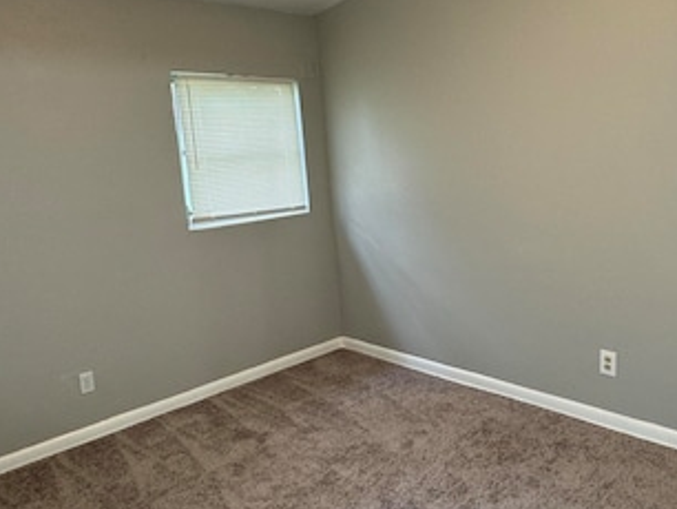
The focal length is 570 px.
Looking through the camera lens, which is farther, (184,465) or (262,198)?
(262,198)

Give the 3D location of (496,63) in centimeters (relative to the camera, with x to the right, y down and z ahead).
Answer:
(86, -102, 293)

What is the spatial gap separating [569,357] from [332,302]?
191 cm

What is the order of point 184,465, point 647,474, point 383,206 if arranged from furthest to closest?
1. point 383,206
2. point 184,465
3. point 647,474

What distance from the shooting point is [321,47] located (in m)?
4.02

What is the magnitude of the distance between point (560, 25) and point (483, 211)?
104cm

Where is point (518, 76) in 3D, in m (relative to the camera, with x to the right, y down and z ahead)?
(0.95, -0.93, 2.85)

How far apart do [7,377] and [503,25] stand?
308 centimetres

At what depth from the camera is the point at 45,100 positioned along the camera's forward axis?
2.98m

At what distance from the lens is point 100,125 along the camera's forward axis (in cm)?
317

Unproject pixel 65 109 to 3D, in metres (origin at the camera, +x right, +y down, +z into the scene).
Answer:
(-1.39, -0.76, 3.05)

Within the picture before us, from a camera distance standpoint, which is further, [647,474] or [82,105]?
[82,105]

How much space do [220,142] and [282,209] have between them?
630 millimetres

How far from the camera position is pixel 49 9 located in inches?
117

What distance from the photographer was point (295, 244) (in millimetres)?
4082

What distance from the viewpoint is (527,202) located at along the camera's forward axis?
116 inches

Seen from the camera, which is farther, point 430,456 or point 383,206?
point 383,206

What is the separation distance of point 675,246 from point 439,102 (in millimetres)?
1513

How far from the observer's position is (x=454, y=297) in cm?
346

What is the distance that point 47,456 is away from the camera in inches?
123

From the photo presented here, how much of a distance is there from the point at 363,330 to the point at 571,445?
184 centimetres

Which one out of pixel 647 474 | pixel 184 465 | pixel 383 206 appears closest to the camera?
pixel 647 474

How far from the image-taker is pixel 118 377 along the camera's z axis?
335cm
